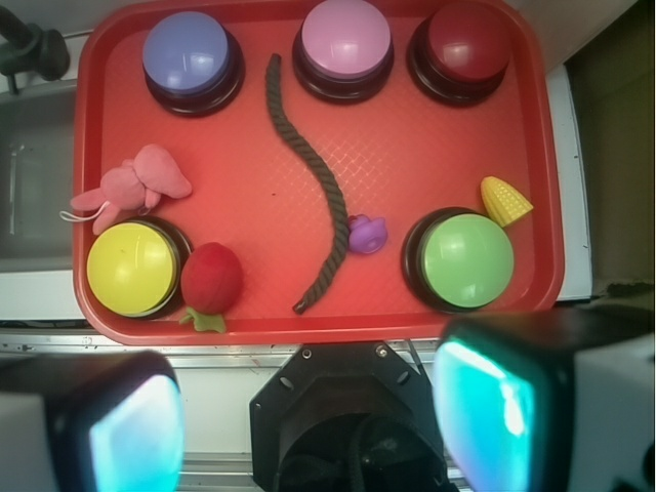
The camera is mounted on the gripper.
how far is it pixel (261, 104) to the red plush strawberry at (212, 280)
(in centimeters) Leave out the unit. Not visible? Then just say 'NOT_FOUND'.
15.3
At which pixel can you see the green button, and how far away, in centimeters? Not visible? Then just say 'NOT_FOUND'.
(467, 259), 23.9 cm
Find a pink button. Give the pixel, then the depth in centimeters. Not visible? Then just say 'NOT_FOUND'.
(344, 42), 25.0 cm
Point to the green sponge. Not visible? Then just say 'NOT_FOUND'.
NOT_FOUND
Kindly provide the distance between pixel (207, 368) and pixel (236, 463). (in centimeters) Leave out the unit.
8.2
